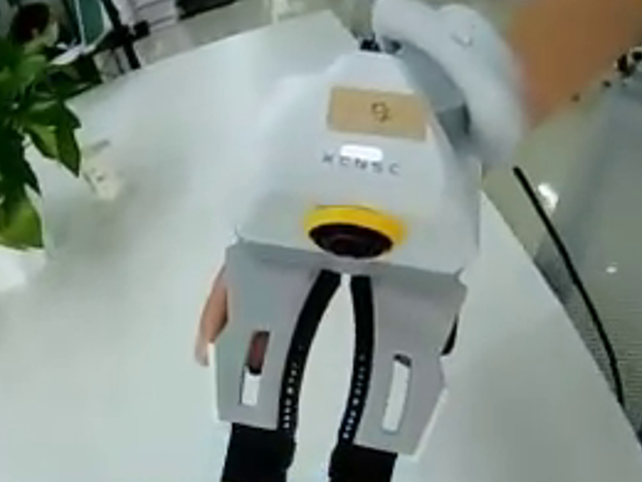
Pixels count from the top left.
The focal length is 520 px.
How far away does the spot at pixel <356, 478> sit from the point where this was shot (centimetres)? Round it.
It's 16 cm away.

closer one? the spot at pixel <282, 216> / the spot at pixel <95, 137>
The spot at pixel <282, 216> is nearer the lens.

What's the depth to the spot at pixel <475, 421> (centimetres)? Round it.
33 cm or so.

Distance between the spot at pixel <282, 216> and the spot at pixel <475, 421> please
Give it in centimetres. Round it.
Straight line: 26 cm.

How far is it from the spot at pixel <90, 11> over to the spot at pixel <522, 460> (centimetres)? Round it.
Around 180 cm, point to point.

